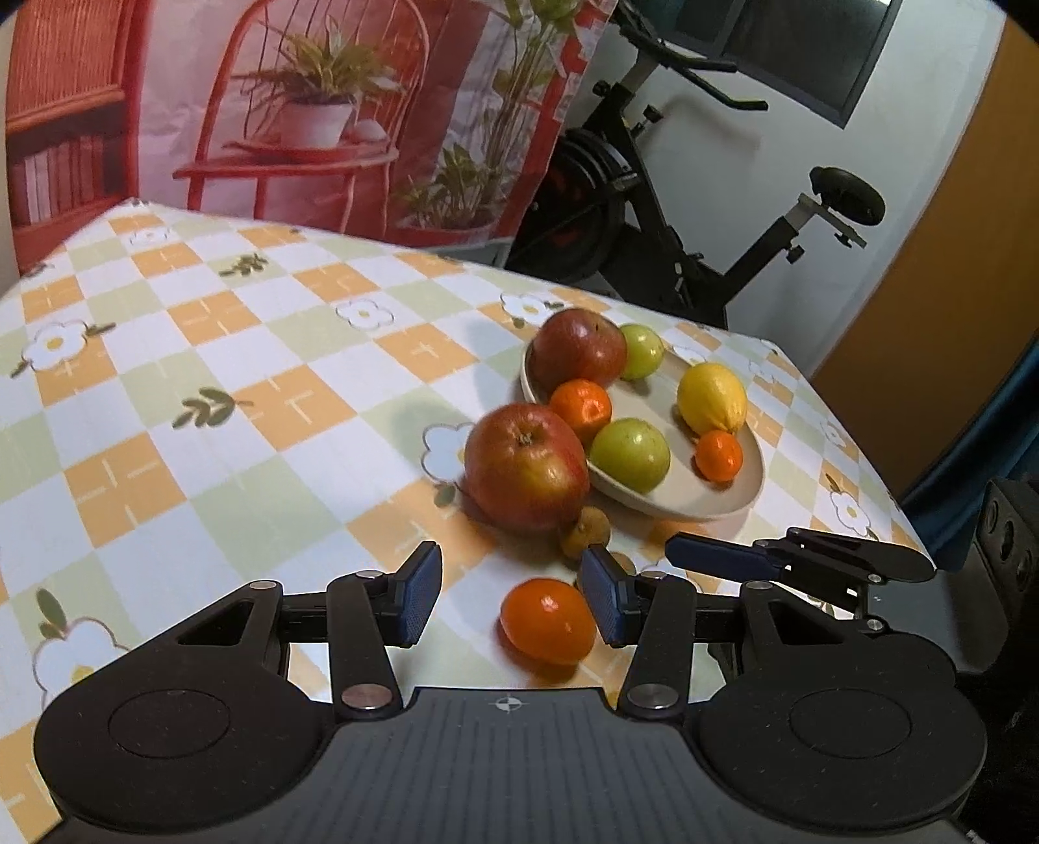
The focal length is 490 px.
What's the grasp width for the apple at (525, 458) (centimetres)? Approximately 5.7 cm.
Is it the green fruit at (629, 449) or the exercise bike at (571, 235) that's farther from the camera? I think the exercise bike.
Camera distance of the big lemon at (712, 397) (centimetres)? I'd say 33.2 cm.
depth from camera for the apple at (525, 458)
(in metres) Around 0.212 m.
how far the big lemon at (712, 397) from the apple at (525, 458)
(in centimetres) The distance is about 19.0 cm.
